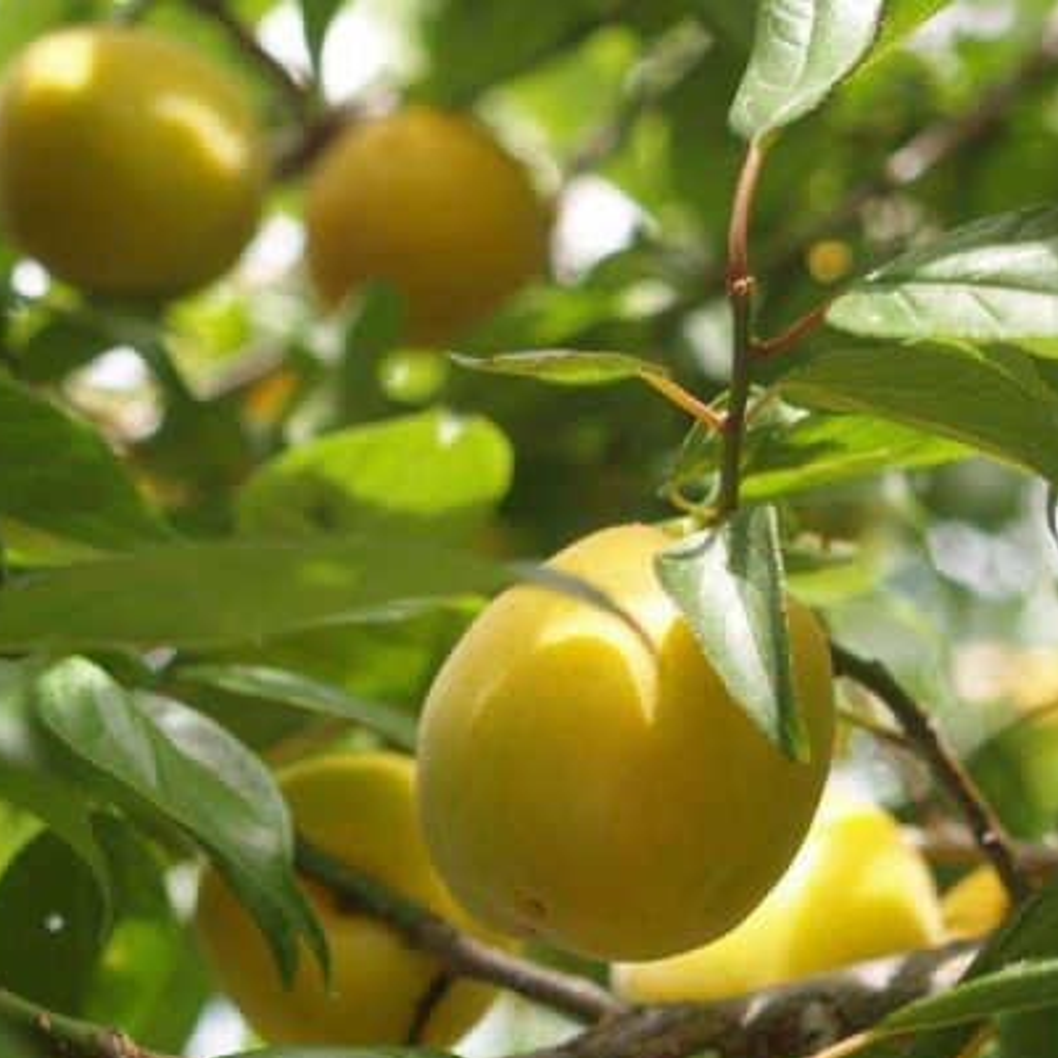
Measured point to point, the fruit stem @ (740, 331) and the brown branch @ (460, 943) are 13.4 cm apart.
In this image, the depth of the ripe yellow fruit @ (610, 763) is roughly 35.4 cm.
Comparing the fruit stem @ (740, 331) with the dark green leaf @ (215, 597), the nearer to the camera is the dark green leaf.
The physical width of the brown branch @ (460, 943) comes out to 0.5 cm.
Measured across, the ripe yellow fruit @ (610, 763) comes to 4.7 cm.
Width-wise, the fruit stem @ (740, 331) comes in at 0.2 cm.
Measured from the camera, the brown branch @ (460, 943) is 46.2 cm away.
